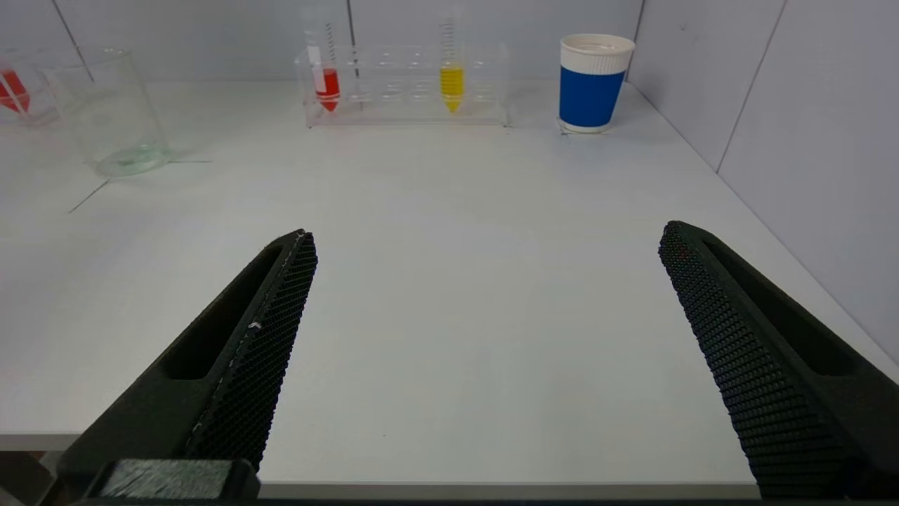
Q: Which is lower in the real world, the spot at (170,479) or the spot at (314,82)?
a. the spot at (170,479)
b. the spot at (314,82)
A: b
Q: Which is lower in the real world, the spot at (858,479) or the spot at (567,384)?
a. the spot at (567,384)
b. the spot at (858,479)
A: a
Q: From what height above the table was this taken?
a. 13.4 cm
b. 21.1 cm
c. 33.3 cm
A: b
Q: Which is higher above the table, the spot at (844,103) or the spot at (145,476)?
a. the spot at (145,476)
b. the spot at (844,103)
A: a
